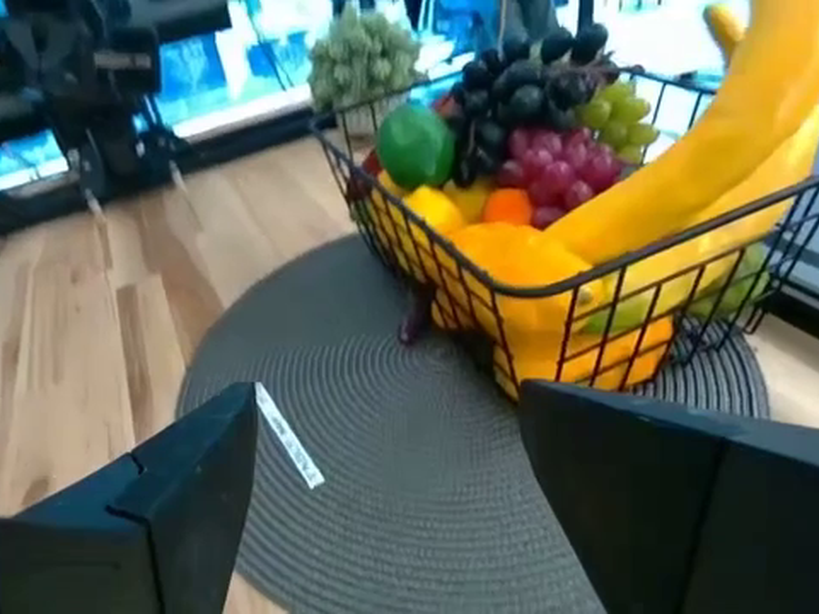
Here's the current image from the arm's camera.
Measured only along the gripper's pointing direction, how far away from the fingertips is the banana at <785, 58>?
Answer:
About 0.159 m.
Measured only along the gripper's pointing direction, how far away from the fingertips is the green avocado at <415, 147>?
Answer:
About 0.283 m.
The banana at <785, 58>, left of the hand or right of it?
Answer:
Right.
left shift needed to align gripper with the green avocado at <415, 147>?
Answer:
No.
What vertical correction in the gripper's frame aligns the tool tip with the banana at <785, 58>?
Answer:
0.073 m up.
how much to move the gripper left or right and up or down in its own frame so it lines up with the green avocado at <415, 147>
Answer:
0.039 m to the right and 0.027 m up.
